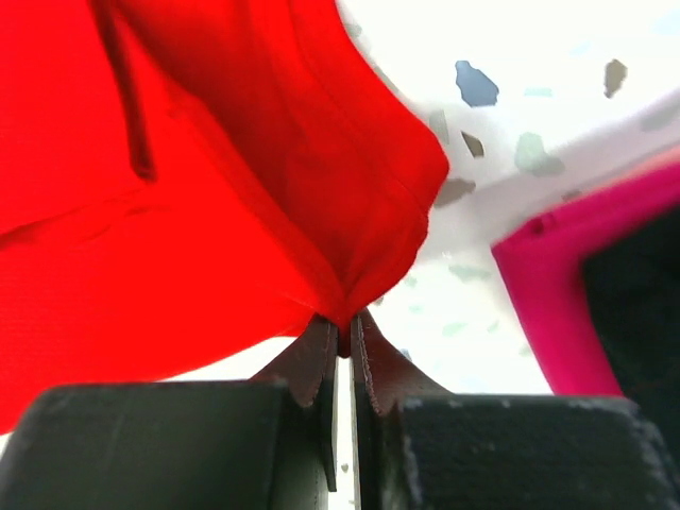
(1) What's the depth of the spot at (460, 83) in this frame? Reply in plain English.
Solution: Looks like 16.7 cm.
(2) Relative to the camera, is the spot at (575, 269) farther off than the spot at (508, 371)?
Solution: no
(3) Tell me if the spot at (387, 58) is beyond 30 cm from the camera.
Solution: no
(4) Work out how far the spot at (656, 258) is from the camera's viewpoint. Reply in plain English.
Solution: It's about 11.8 cm away.
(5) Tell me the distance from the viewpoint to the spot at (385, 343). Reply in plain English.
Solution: The depth is 10.2 cm.
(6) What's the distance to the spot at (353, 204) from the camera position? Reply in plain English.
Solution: 17.2 cm.
